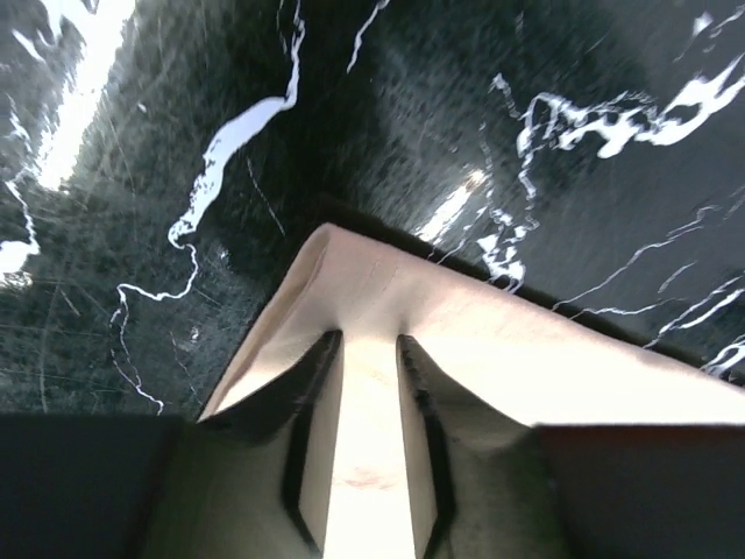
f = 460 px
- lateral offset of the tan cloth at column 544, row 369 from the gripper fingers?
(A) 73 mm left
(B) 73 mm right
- B
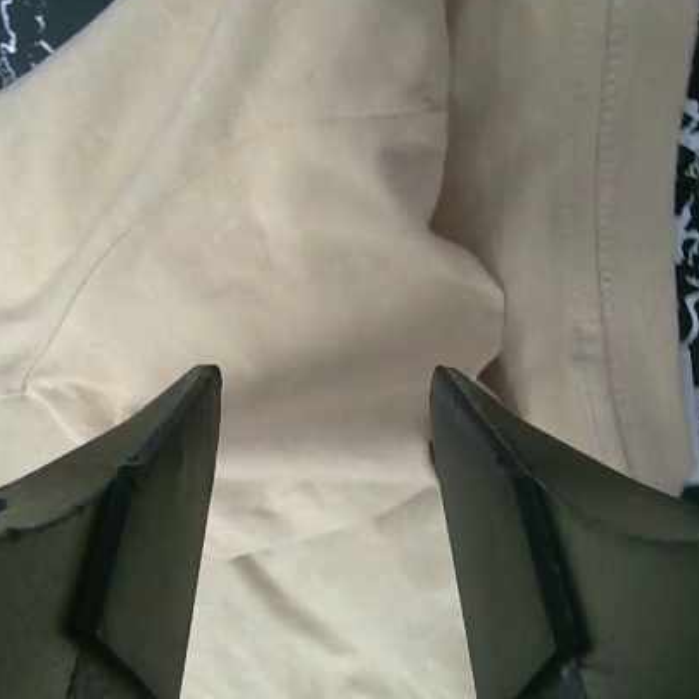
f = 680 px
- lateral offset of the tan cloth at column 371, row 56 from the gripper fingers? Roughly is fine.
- 11 mm right
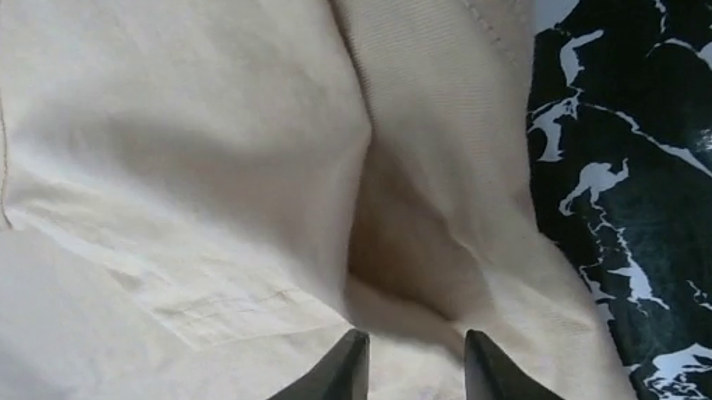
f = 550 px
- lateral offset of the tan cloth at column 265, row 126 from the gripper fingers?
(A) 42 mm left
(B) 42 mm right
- A
